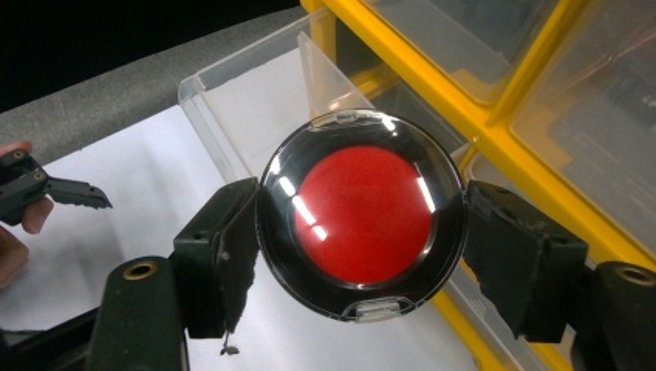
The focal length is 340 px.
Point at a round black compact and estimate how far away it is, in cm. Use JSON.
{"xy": [364, 224], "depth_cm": 8.4}
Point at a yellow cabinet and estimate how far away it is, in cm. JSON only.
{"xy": [466, 101], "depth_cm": 14.3}
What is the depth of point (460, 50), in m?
0.134
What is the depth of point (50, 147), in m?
1.154
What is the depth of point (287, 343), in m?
0.298
